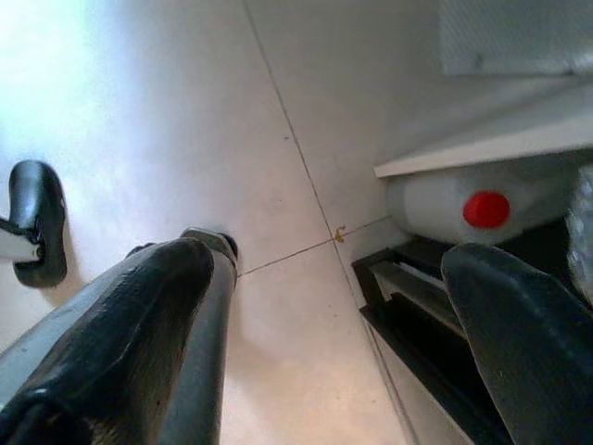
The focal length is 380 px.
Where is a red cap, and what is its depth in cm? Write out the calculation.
Location: (486, 210)
Edge pixels: (486, 191), (486, 228)
Size in the image = 228 - 191 = 37 px
Physical size ~ 4.1 cm
Distance = focal length * physical size / size in the image = 380 * 4.1 / 37 = 42.1 cm
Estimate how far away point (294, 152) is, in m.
0.610
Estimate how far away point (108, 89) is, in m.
0.559
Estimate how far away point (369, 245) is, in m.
0.645
